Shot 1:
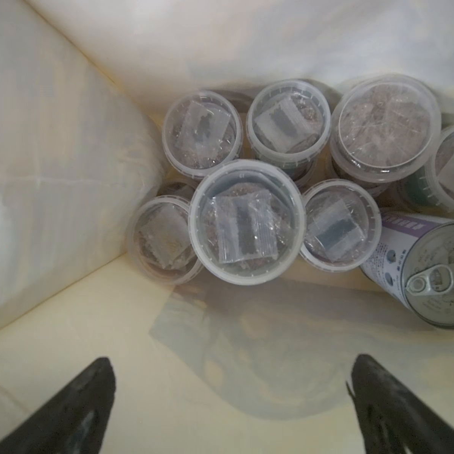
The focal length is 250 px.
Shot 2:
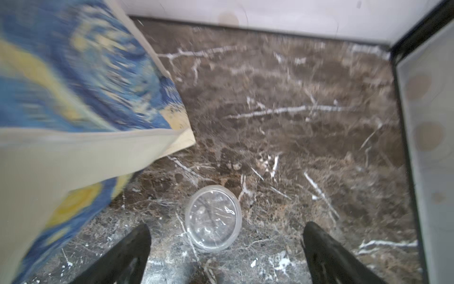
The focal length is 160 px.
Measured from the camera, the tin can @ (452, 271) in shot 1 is 0.18 m away.
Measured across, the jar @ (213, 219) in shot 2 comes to 0.08 m.
